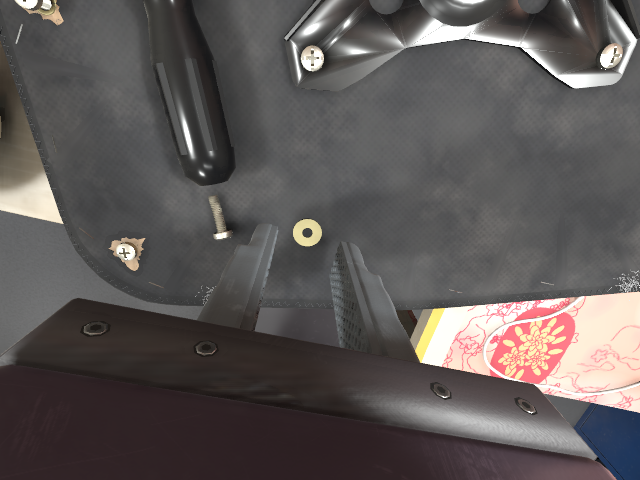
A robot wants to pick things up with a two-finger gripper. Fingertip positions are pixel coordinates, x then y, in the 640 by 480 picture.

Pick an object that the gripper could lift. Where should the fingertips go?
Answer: [[178, 208], [262, 241]]

